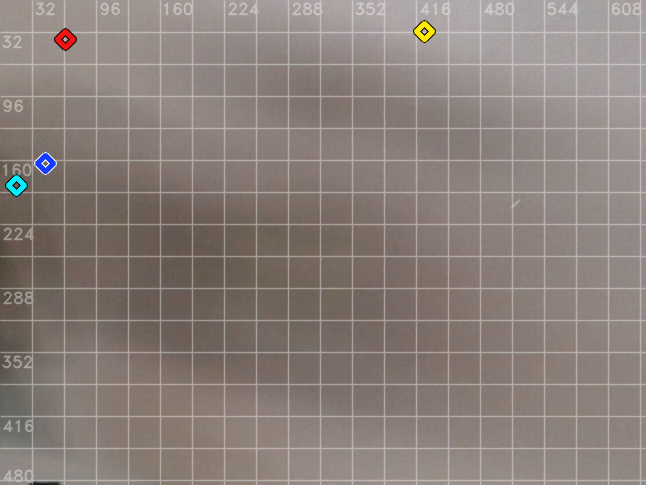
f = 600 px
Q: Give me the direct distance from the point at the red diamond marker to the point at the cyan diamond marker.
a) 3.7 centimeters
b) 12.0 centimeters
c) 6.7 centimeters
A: b
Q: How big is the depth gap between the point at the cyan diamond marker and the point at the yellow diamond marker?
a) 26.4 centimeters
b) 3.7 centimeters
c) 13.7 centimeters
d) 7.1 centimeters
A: d
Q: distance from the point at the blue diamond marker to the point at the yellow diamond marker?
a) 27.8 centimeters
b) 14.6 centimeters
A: a
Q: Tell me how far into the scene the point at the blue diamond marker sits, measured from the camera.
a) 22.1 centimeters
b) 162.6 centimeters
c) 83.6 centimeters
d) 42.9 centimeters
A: d
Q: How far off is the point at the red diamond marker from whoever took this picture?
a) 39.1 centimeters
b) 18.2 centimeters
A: a
